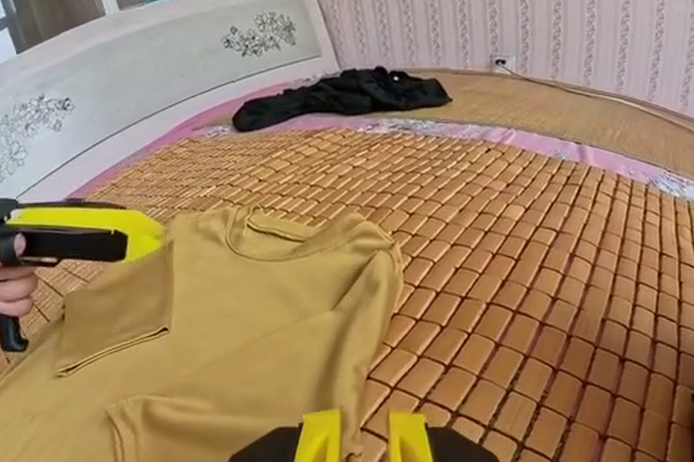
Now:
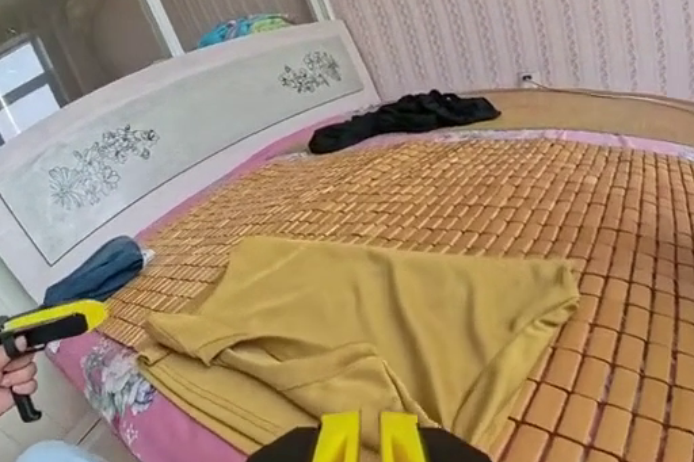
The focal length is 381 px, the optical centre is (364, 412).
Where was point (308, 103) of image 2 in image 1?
[252, 68]
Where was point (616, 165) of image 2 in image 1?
[560, 187]
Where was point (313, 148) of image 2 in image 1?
[236, 123]
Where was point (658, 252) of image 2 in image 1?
[563, 358]
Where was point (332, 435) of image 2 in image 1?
moved
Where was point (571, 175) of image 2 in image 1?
[491, 200]
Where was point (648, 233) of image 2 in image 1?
[561, 318]
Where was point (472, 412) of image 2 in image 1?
out of view
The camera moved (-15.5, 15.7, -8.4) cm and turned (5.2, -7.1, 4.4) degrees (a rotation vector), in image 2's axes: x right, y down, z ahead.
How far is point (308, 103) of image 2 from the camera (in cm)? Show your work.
In image 1: (252, 68)
Lens distortion: too large to triangulate
Depth ≈ 141.8 cm
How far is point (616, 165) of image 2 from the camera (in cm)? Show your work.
In image 1: (560, 187)
Lens distortion: too large to triangulate
Depth ≈ 52.9 cm
